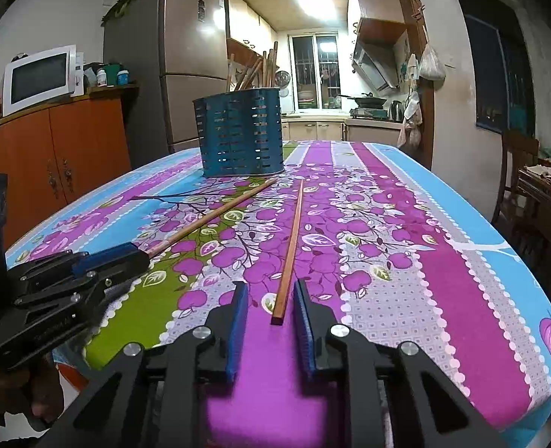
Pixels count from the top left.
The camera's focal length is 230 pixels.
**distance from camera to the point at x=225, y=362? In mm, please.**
62

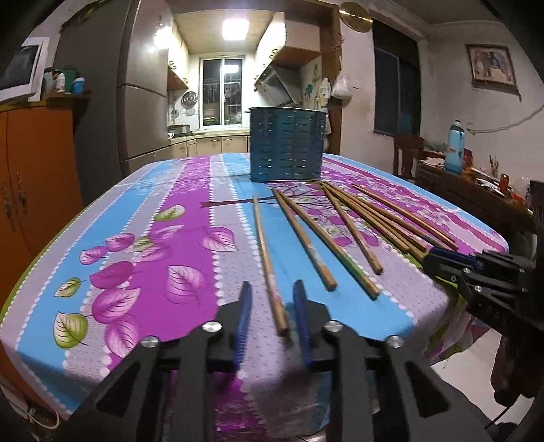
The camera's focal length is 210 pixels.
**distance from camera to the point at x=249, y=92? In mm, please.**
3033

